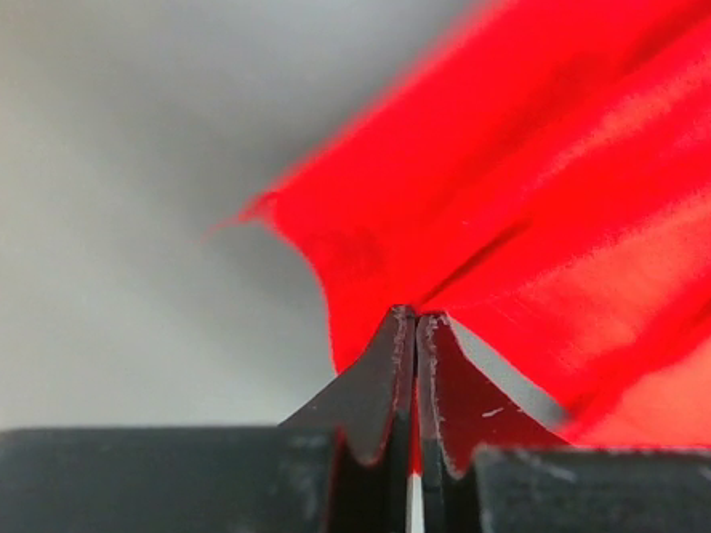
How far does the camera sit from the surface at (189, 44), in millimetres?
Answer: It's roughly 178 millimetres from the lens.
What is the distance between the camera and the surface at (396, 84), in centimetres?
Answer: I'd estimate 16.6 centimetres.
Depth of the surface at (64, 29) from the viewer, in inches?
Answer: Close to 7.3 inches.
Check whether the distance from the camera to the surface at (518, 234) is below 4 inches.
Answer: No.
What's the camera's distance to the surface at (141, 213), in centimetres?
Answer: It's roughly 20.8 centimetres from the lens.
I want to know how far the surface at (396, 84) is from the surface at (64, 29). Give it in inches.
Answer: Straight line: 3.9 inches.
